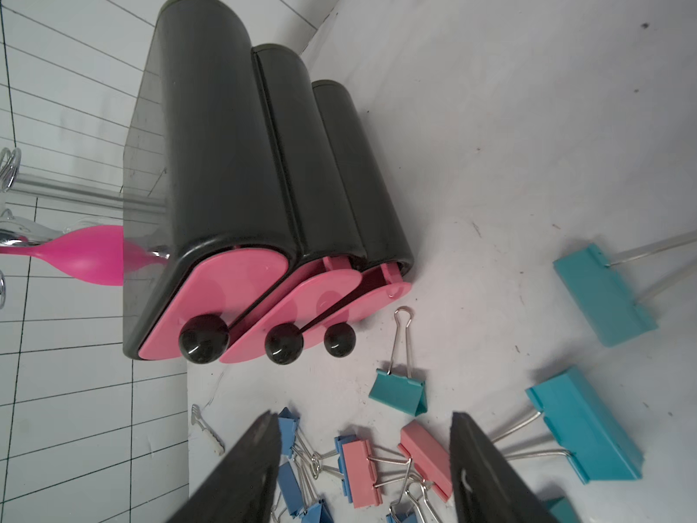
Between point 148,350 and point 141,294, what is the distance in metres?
0.052

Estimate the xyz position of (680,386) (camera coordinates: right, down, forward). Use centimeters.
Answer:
(16.6, 5.8, 13.7)

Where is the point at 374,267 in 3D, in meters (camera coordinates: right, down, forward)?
(0.021, 0.005, 0.227)

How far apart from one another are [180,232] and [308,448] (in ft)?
0.971

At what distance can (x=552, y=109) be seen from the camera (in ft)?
0.615

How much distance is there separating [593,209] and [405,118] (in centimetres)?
17.5

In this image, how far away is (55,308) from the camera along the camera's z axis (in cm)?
60.7

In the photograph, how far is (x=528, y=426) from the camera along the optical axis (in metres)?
0.185

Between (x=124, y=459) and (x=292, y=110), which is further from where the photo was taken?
(x=124, y=459)

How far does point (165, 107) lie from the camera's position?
0.604 ft

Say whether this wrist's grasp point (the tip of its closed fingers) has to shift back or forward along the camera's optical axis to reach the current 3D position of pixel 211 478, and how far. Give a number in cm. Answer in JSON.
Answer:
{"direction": "back", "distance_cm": 2.5}

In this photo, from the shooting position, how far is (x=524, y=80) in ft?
0.663

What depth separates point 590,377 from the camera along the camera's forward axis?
163 mm

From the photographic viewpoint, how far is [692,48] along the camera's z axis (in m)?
0.142

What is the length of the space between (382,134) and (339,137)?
0.198 ft

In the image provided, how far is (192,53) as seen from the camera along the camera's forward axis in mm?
190

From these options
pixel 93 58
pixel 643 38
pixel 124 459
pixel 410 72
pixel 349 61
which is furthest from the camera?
pixel 124 459

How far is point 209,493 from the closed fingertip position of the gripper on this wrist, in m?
0.047

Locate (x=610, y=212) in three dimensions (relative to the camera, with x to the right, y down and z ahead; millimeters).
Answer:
(153, -26, 162)

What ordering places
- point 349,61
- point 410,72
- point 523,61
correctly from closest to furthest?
point 523,61 → point 410,72 → point 349,61

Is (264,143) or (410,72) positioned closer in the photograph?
(264,143)

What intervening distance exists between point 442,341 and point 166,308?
19.5cm

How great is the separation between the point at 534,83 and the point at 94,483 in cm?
87.0

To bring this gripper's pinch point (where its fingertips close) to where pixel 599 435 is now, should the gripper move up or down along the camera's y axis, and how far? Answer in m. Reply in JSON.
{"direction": "down", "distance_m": 0.034}

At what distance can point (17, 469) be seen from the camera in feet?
1.710

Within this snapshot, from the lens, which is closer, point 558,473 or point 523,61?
point 558,473

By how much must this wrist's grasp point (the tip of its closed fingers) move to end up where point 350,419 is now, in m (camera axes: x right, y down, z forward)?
(-0.004, 0.101, 0.206)
